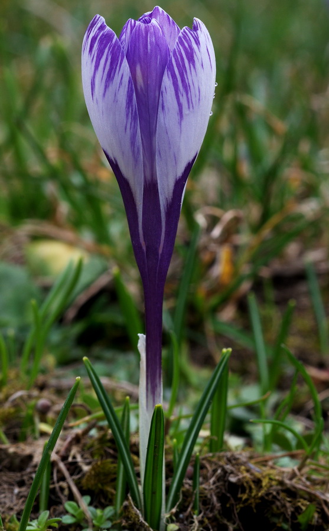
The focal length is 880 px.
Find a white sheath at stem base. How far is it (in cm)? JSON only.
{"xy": [146, 420], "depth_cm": 21.1}
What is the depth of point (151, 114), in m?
0.190
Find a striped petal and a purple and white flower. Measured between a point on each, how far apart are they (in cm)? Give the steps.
Striped petal: at (114, 114), depth ≈ 18.8 cm
Purple and white flower: at (150, 136), depth ≈ 19.2 cm
Difference in the image plane ≈ 0.9 cm
Depth difference = 19.2 - 18.8 = 0.4 cm
Total distance = √(difference in the image plane² + depth difference²) = √(0.9² + 0.4²) = 1.0 cm
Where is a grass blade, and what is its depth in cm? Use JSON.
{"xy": [195, 430], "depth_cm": 21.8}
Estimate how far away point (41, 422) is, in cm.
28.0
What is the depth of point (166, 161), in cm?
19.3
